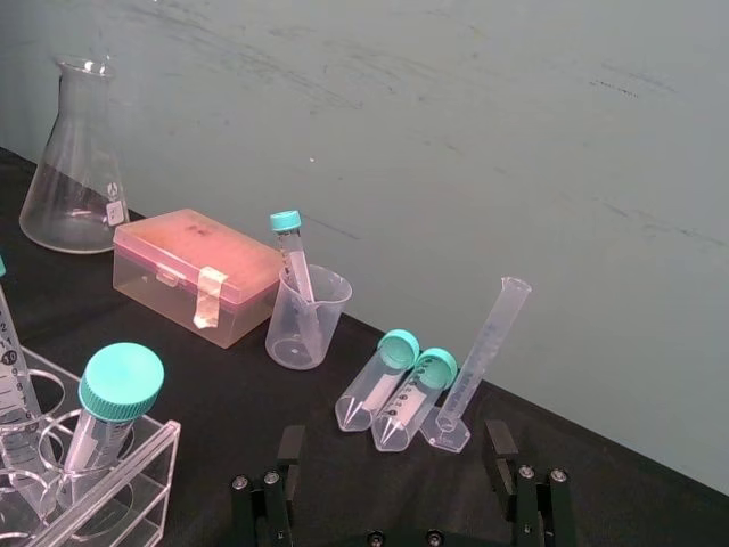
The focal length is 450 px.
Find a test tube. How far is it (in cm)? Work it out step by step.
Location: (376, 382)
Endpoints: (361, 371), (391, 392)
Size in the image = √((391 − 361)² + (392 − 371)²) = 37 px
Physical size ≈ 2.9 cm
Distance from the camera = focal length × physical size / size in the image = 450 × 2.9 / 37 = 35.3 cm
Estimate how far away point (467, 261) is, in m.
0.664
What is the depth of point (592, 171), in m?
0.567
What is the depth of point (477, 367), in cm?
31.4
